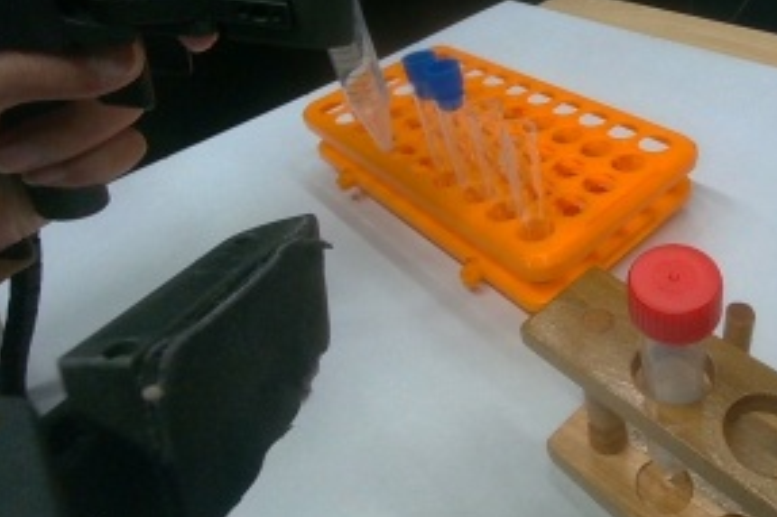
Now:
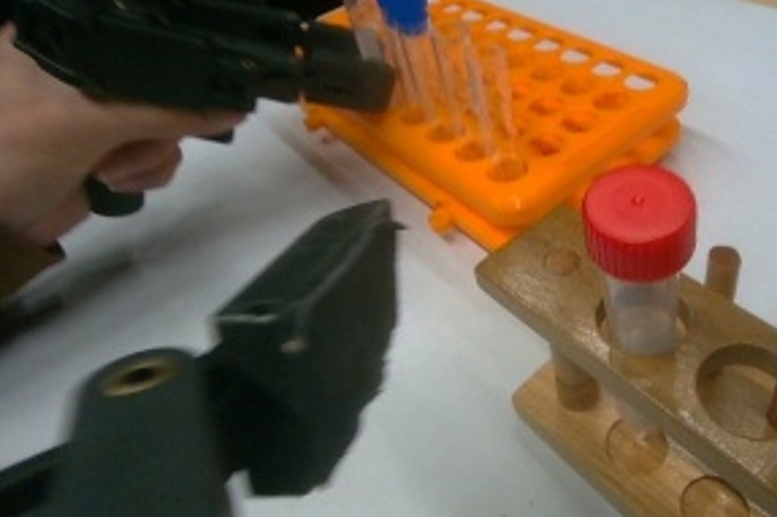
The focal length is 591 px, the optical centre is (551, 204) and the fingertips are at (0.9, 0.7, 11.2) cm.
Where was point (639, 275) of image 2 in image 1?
[677, 340]
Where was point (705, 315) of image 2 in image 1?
[727, 368]
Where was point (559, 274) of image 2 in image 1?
[596, 332]
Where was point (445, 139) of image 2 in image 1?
[476, 200]
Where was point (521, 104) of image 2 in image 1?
[545, 166]
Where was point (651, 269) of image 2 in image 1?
[686, 334]
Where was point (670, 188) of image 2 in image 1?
[700, 265]
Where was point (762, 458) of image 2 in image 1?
out of view
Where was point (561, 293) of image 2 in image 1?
[599, 349]
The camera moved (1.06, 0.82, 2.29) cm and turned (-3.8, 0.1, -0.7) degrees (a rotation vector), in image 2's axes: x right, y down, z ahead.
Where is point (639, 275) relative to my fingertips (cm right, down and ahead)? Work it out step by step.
Match in image 1: (677, 340)
Lens distortion: small
Corrected for the turn = (677, 340) rotated by (3.8, -0.1, 0.7) degrees = (673, 301)
Disparity in x = 673 - 639 = 34 px
Pixels from centre = 673 - 551 = 122 px
Depth = (focal length * move right - pixels from centre * move ahead) / disparity = (591 * 1.06 - 122 * 2.29) / 34 = (626.46 - 279.38) / 34 = 347.08 / 34 = 10.2 cm
Right of the camera = (x - centre x) * depth / focal length = (639 - 551) * 10.2 / 591 = 1.5 cm
Down from the camera = (y - centre y) * depth / focal length = (275 - 204) * 10.2 / 591 = 1.2 cm
From the fingertips = (right, down, depth) - fingertips = (1.5, 1.2, 10.2) - (0.9, 0.7, 11.2) = (0.6, 0.5, -1.0) cm
Between the fingers? yes
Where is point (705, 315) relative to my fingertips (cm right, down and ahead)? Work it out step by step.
Match in image 1: (727, 368)
Lens distortion: small
Corrected for the turn = (727, 368) rotated by (3.8, -0.1, 0.7) degrees = (721, 328)
Disparity in x = 721 - 705 = 16 px
Pixels from centre = 721 - 551 = 170 px
Depth = (focal length * move right - pixels from centre * move ahead) / disparity = (591 * 1.06 - 170 * 2.29) / 16 = (626.46 - 389.3) / 16 = 237.16 / 16 = 14.8 cm
Right of the camera = (x - centre x) * depth / focal length = (705 - 551) * 14.8 / 591 = 3.9 cm
Down from the camera = (y - centre y) * depth / focal length = (315 - 204) * 14.8 / 591 = 2.8 cm
From the fingertips = (right, down, depth) - fingertips = (3.9, 2.8, 14.8) - (0.9, 0.7, 11.2) = (3.0, 2.1, 3.6) cm
Between the fingers? no
